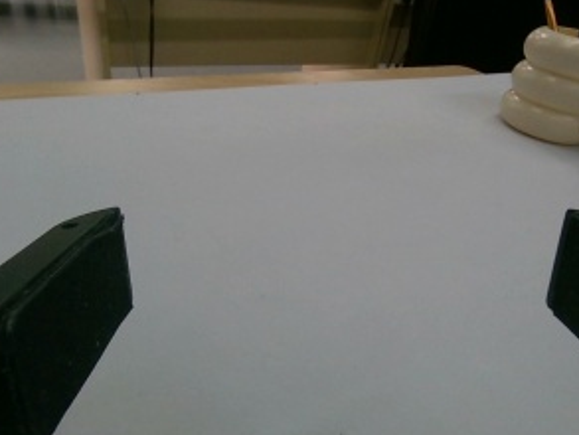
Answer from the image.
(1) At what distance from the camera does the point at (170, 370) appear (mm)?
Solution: I'd say 171 mm.
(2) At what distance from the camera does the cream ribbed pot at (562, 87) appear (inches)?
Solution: 16.1 in, roughly.
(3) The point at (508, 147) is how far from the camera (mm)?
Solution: Close to 413 mm.
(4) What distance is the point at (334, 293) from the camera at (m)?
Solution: I'd say 0.219 m.
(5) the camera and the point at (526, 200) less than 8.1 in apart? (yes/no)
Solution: No
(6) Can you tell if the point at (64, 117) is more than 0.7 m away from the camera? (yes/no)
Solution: No
